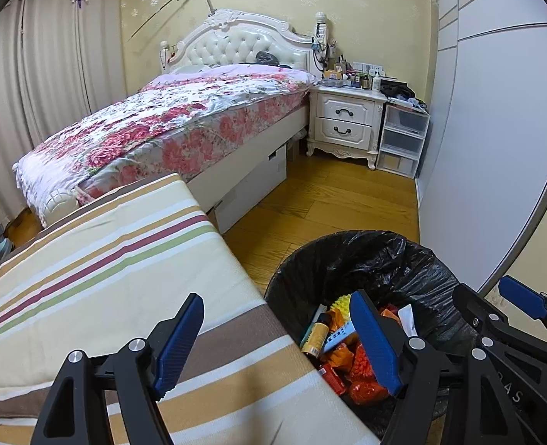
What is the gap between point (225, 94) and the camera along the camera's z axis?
0.876 meters

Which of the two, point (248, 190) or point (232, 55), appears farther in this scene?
point (232, 55)

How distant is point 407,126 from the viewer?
1374 mm

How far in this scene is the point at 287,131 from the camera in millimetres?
1404

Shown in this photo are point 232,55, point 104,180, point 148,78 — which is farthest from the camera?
point 148,78

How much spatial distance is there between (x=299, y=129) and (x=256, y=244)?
923 mm

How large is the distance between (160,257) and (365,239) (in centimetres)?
27.0

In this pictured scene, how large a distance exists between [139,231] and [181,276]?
3.60 inches

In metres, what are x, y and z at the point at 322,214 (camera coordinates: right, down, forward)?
(0.264, -0.043, 1.253)

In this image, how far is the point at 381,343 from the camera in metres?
0.074

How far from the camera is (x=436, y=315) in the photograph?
0.794ft

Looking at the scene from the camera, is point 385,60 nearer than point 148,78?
Yes

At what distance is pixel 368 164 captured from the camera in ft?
5.348

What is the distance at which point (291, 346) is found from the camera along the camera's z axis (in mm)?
142

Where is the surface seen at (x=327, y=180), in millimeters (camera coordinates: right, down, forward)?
(352, -278, 1519)

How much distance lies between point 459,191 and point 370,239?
0.630 meters

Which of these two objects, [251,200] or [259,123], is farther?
[251,200]

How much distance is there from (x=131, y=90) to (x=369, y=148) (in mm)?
2975

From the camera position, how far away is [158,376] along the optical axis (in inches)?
2.31

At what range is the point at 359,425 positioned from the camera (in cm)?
9.6

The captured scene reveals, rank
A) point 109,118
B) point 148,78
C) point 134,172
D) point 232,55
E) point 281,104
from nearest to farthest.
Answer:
point 134,172 < point 109,118 < point 281,104 < point 232,55 < point 148,78

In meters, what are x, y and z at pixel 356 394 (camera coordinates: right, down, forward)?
(0.107, 0.219, 0.230)

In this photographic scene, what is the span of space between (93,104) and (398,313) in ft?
10.648
